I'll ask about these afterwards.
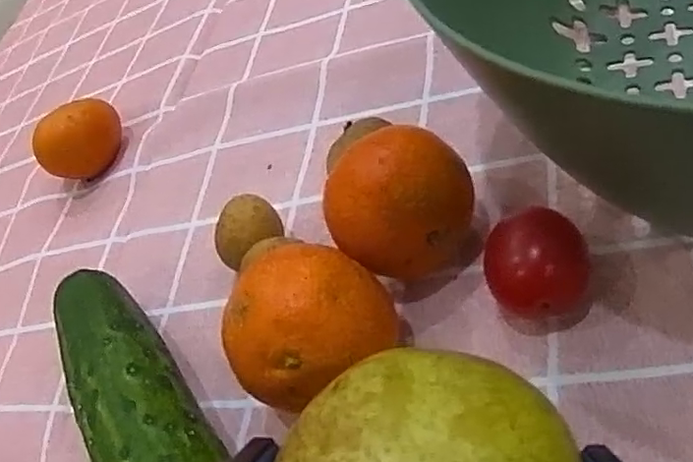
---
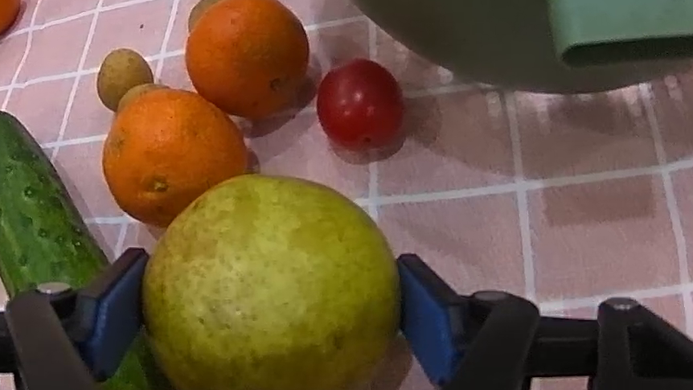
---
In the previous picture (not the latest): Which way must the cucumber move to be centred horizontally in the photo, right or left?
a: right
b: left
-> a: right
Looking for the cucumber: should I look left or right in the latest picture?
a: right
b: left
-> b: left
